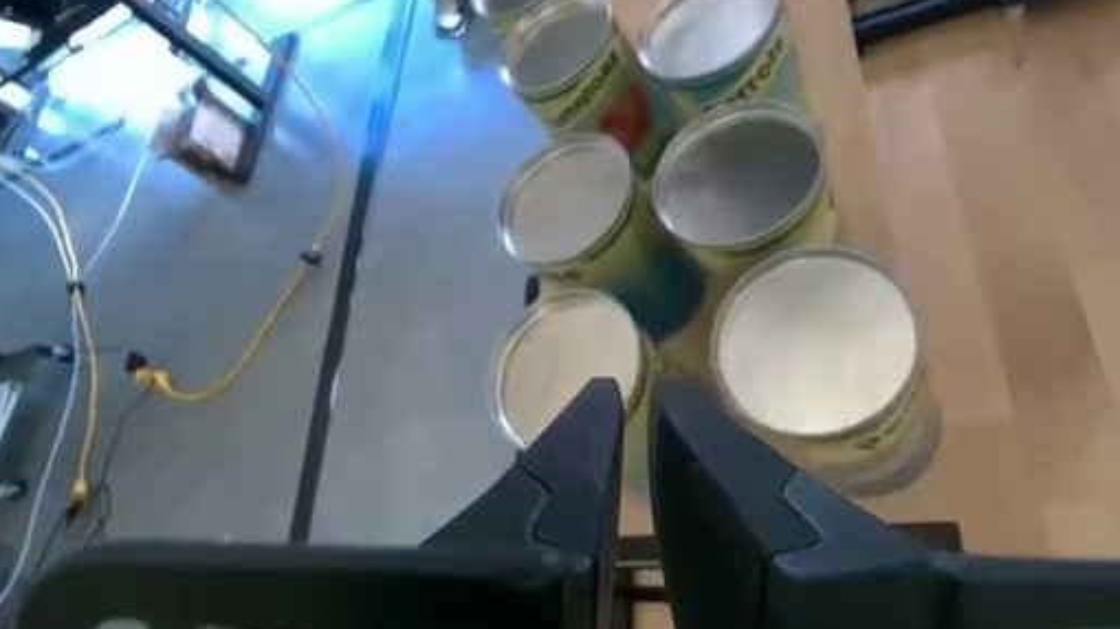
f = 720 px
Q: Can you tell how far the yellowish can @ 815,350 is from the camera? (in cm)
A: That's 23.9 centimetres.
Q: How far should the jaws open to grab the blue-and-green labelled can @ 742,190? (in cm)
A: Around 6.7 centimetres, I'd say.
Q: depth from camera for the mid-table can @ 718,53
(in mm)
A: Approximately 314 millimetres.
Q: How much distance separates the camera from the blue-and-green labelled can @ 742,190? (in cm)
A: It's about 27.8 centimetres away.
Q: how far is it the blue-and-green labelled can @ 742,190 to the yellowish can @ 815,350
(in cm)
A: About 7.2 centimetres, straight-line.
